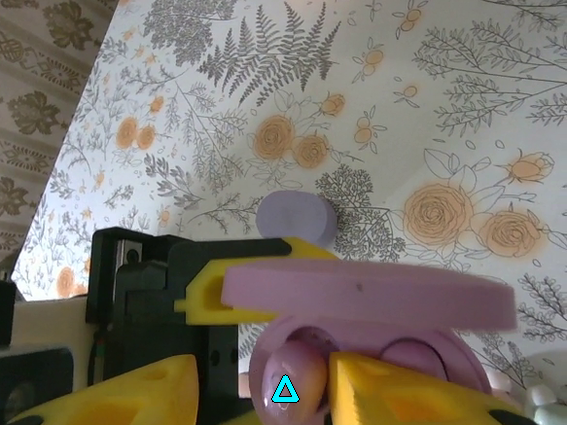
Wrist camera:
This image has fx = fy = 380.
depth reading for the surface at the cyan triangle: 9.2 cm.
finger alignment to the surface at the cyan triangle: Right by 0.5 cm, down by 0.3 cm.
